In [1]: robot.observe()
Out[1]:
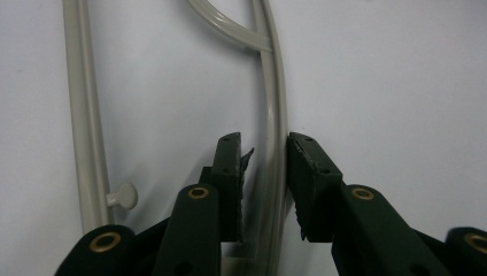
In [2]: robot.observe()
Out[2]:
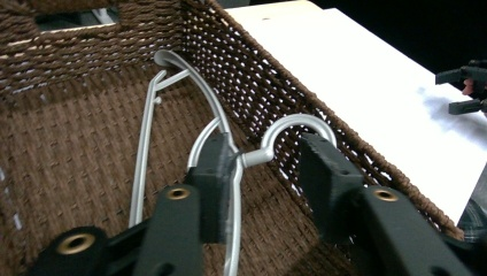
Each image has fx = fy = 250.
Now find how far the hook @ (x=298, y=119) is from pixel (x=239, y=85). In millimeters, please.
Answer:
104 millimeters
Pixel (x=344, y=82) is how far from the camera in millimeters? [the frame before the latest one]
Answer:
136 millimeters
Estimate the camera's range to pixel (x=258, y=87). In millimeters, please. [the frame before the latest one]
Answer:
132 millimeters
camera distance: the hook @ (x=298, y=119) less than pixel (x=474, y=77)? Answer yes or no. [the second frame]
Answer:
yes
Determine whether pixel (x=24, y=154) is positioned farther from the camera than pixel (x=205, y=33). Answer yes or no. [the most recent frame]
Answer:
no
